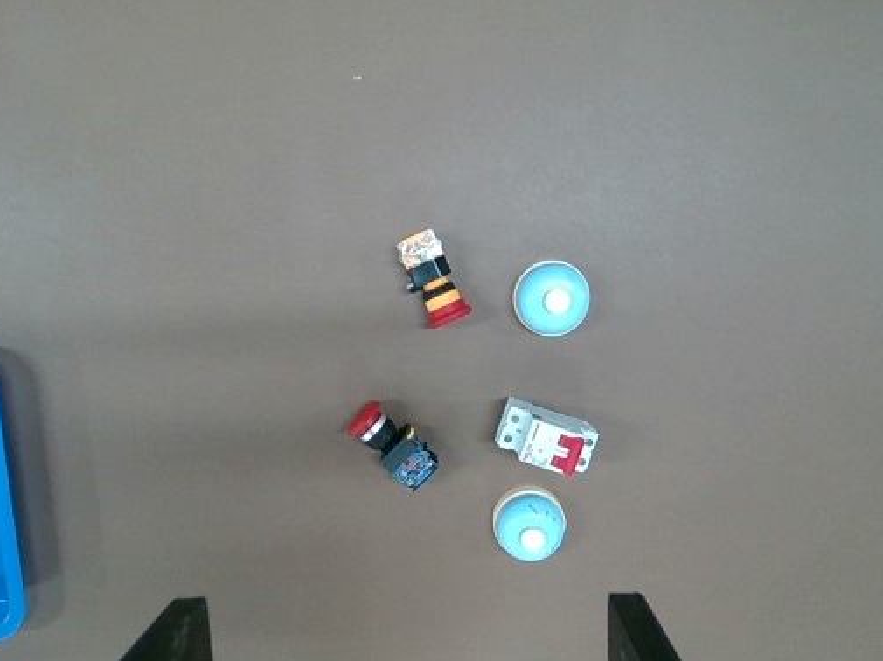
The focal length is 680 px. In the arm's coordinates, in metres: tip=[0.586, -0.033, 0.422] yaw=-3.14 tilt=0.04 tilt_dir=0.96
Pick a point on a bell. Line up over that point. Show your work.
Bell: pixel (553, 299)
Where the gripper would land: (446, 357)
Gap right in the picture ≈ 0.086 m
Gap up in the picture ≈ 0.051 m
Picture right, in the arm's axes = (cos(yaw), sin(yaw)) = (cos(-3.14), sin(-3.14)) = (-1.000, -0.002)
Picture up, in the arm's axes = (-sin(yaw), cos(yaw)) = (0.002, -1.000)
Move = gap right × picture right + gap up × picture up = 0.086 × (-1.000, -0.002) + 0.051 × (0.002, -1.000) = (-0.086, -0.051) m
Goal = tip + move = (0.586, -0.033) + (-0.086, -0.051) = (0.500, -0.084) m
Length of the move = √((-0.086)² + (-0.051)²) = 0.100 m
Lined up already (within 0.02 m)? 0.100 ≥ 0.02, so no
